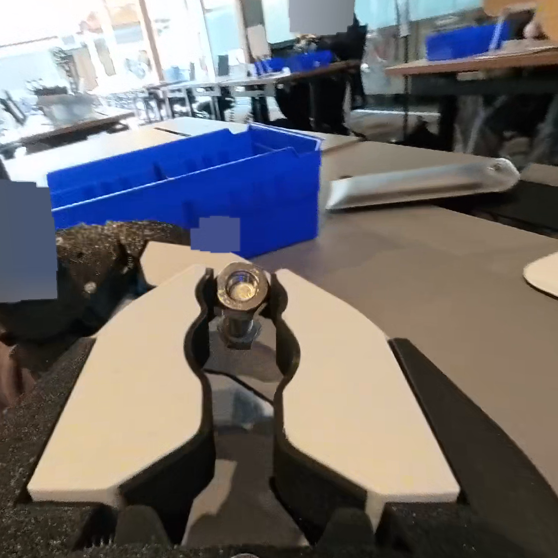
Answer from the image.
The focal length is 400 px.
Q: the depth at the surface at x=523, y=169?
[A] 33.6 cm [B] 54.5 cm
A: [B] 54.5 cm
Q: Length of the straight line joining the nut at x=242, y=288 and the grey table at x=493, y=394?
[A] 12.2 cm [B] 36.1 cm [C] 17.5 cm [D] 25.2 cm
A: [C] 17.5 cm
Q: distance from camera to the grey table at x=493, y=394?
[A] 23.2 cm [B] 8.4 cm [C] 14.0 cm
A: [A] 23.2 cm
Q: In this image, is the nut at x=242, y=288 over 6 cm away from the camera?
[A] No [B] Yes
A: [B] Yes
Q: What's farther from the viewpoint: the surface at x=486, y=307 or the surface at x=344, y=66?
[A] the surface at x=486, y=307 [B] the surface at x=344, y=66
A: [B] the surface at x=344, y=66
Q: Please tell me the depth of the surface at x=368, y=458 as seen from the camera.
[A] 2.4 cm [B] 4.0 cm [C] 6.7 cm [D] 1.4 cm
A: [C] 6.7 cm
Q: Can you tell how far the surface at x=17, y=529 is from the camera?
[A] 5.2 cm [B] 2.7 cm [C] 1.4 cm [D] 0.7 cm
A: [A] 5.2 cm
Q: From the viewpoint of this shot, is the surface at x=295, y=535 under 30 cm away?
[A] No [B] Yes
A: [B] Yes
